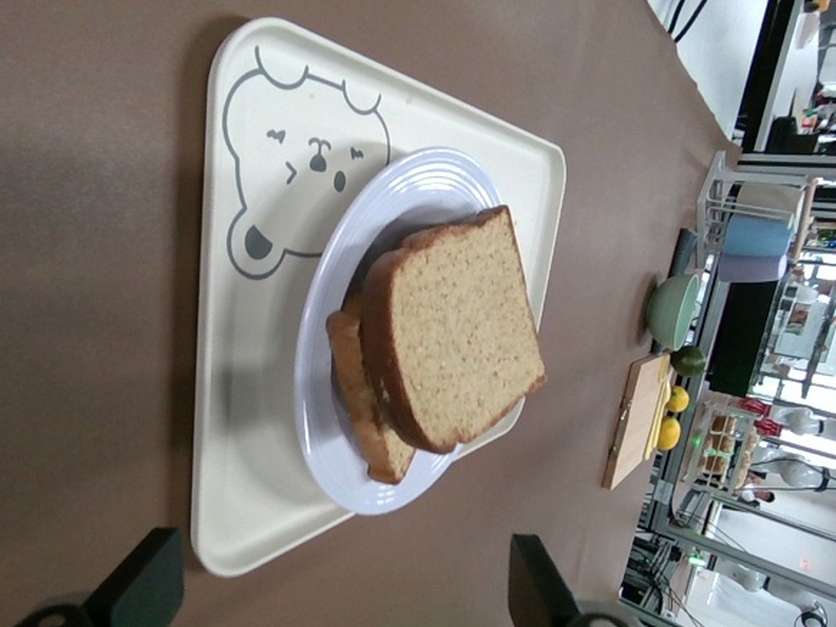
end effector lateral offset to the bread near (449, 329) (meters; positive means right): 0.045
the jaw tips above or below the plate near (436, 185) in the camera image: below
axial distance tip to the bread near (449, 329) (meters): 0.127
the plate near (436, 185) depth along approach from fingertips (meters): 0.165
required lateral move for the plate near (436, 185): right
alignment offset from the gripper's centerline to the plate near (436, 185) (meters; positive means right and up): 0.041, 0.142
